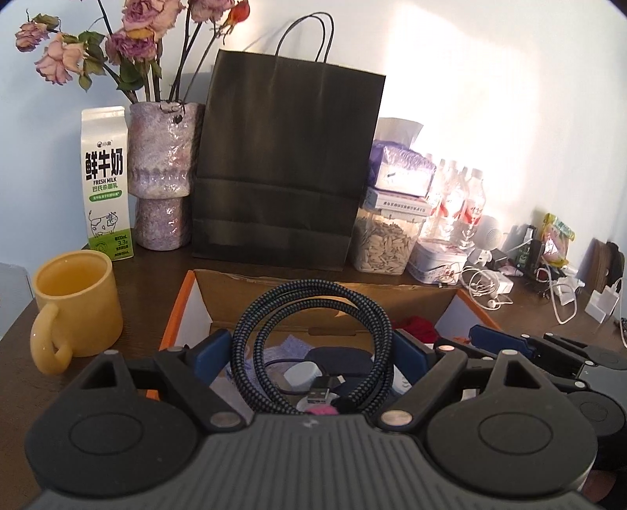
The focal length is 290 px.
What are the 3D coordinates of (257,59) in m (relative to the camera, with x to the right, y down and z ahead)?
(-0.079, -0.295, 0.346)

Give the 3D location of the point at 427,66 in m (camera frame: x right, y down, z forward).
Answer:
(0.230, -0.388, 0.454)

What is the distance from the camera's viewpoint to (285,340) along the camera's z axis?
310mm

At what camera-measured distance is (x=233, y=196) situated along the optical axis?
424 mm

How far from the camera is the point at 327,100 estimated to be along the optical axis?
380mm

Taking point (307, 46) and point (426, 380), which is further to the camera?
point (307, 46)

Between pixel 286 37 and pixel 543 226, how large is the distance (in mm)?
805

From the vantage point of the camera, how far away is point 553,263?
670 millimetres

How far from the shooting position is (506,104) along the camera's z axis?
1.641 ft

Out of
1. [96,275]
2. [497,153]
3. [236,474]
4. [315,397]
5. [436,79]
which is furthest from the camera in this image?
[497,153]

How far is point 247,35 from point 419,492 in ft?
1.907

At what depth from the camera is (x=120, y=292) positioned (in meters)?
0.326

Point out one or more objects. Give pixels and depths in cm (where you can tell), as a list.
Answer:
- dark blue pouch (337, 359): 25.3 cm
- pink tie (321, 410)
- open cardboard box (418, 299): 34.2 cm

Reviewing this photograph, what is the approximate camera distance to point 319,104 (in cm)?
38.3

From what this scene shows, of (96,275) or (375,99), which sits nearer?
(96,275)

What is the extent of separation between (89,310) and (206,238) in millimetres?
248

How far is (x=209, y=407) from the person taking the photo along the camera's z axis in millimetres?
63

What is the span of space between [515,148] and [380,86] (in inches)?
17.58
